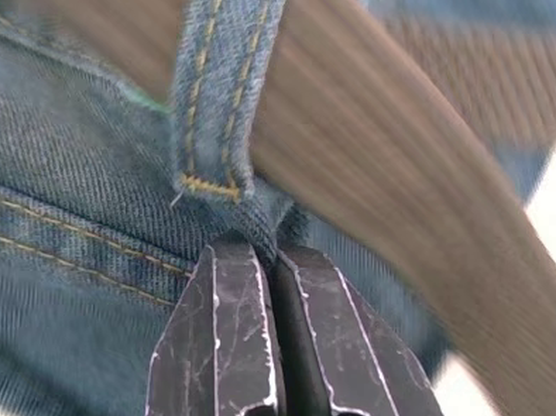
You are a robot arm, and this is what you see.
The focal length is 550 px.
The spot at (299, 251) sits 0.08 metres from the camera.
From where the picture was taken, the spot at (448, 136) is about 0.11 metres away.
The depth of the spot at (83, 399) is 0.11 metres.
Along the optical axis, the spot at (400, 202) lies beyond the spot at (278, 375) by 0.04 metres.
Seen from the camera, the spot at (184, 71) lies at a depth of 0.09 metres.
